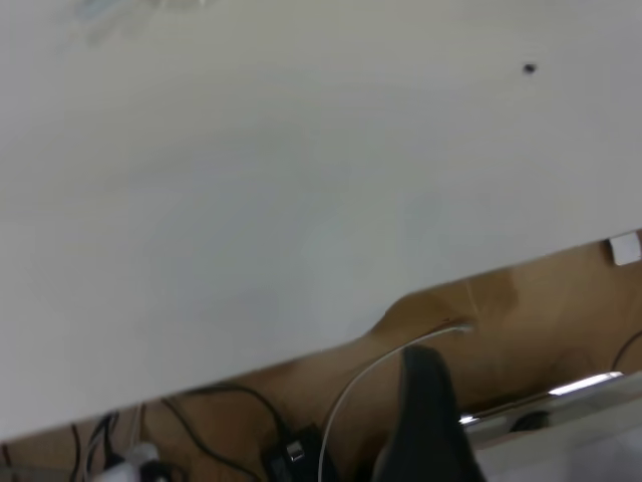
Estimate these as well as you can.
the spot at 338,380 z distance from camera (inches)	60.0
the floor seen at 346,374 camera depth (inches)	60.1
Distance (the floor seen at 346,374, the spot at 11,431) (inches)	44.6
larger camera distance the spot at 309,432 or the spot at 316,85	spot at 309,432
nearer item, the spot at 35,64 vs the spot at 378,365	spot at 35,64
